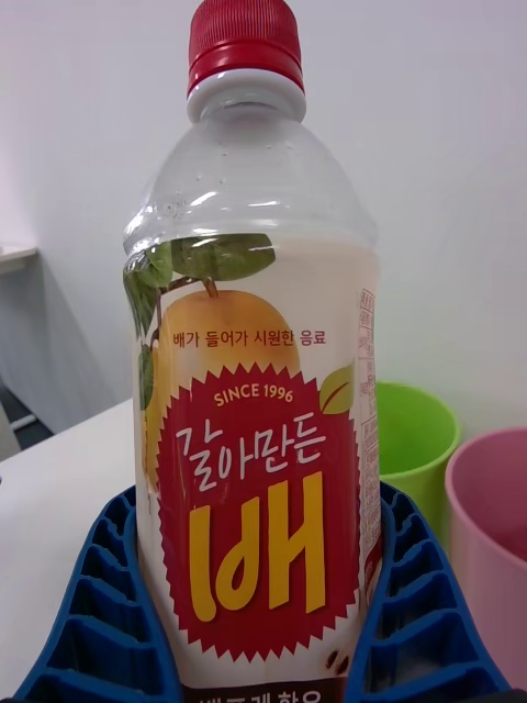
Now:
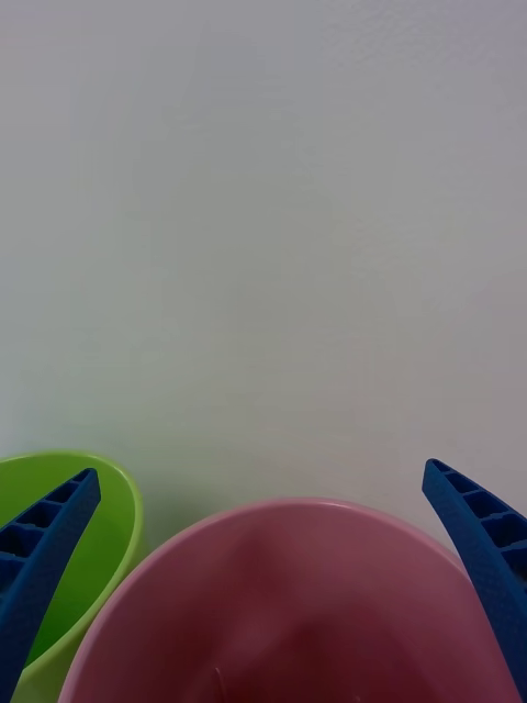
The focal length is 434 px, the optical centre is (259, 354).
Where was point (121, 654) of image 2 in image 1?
[456, 484]
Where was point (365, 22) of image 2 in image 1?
out of view
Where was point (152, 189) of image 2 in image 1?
[477, 229]
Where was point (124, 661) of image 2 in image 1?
[457, 488]
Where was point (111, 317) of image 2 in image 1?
[425, 306]
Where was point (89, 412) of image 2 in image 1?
[388, 366]
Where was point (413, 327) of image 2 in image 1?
out of view
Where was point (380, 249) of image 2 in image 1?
out of view
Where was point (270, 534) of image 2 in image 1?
out of view
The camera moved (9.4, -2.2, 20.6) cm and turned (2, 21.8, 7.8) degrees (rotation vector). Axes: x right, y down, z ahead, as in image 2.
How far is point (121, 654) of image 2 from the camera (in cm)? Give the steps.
In image 1: (456, 484)
Lens distortion: small
Corrected for the turn = (456, 484) rotated by (-2, -21.8, -7.8) degrees = (295, 473)
Shift in y = 473 - 654 = -181 px
Pixels from centre = 473 - 354 = 119 px
Depth = (focal length · move down - pixels from centre · move ahead) / shift = (434 · (-2.2) - 119 · 20.6) / (-181) = (-954.8 - 2451.4) / (-181) = -3406.2 / (-181) = 18.8 cm
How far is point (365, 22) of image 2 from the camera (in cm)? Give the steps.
In image 1: out of view, so can't triangulate
Estimated depth ≈ 22.2 cm
